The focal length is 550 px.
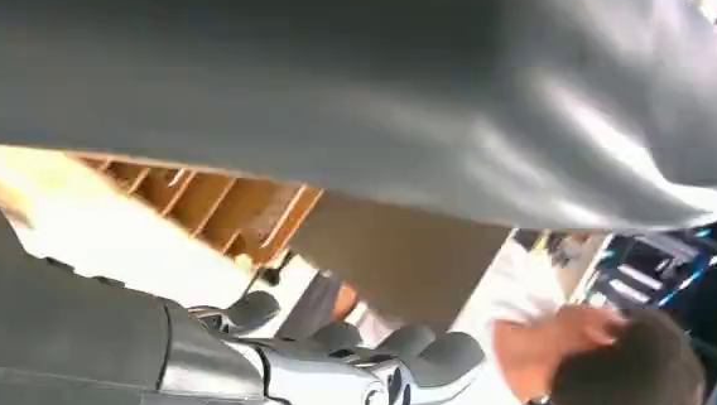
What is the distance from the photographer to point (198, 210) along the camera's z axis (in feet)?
1.153

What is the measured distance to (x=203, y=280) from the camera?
56.9cm

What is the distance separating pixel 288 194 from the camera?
0.355 metres

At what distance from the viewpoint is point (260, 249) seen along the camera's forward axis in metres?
0.374

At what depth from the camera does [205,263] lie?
1.819 feet

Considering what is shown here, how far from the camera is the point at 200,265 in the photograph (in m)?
0.552
